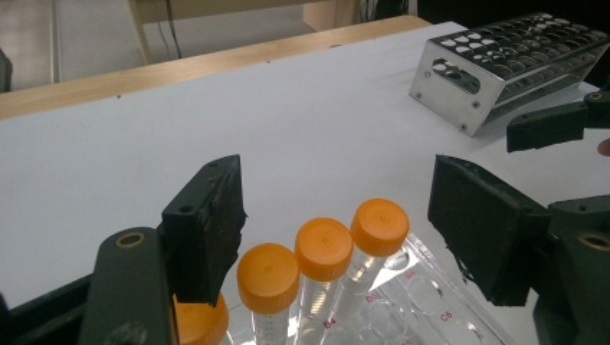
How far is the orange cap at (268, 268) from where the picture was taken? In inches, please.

3.9

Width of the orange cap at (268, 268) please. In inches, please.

0.8

